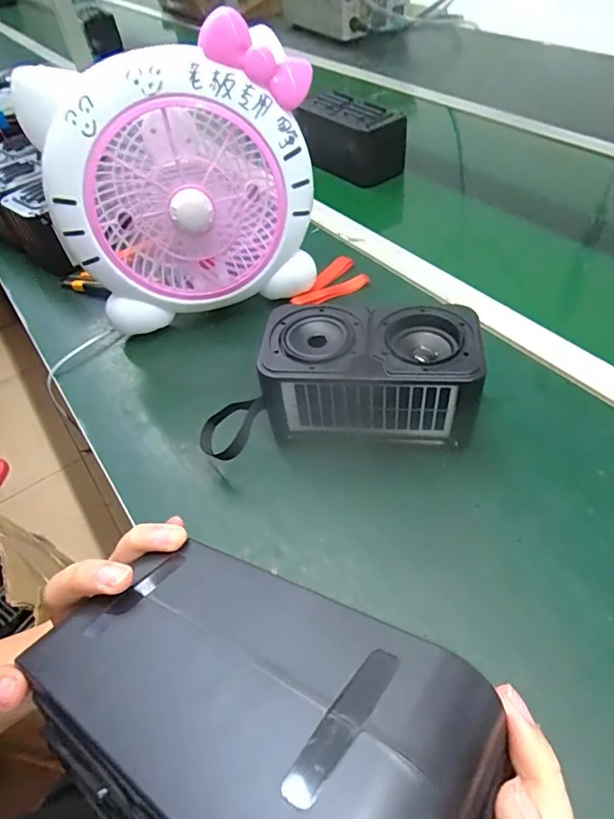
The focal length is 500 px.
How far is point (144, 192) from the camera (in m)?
0.46
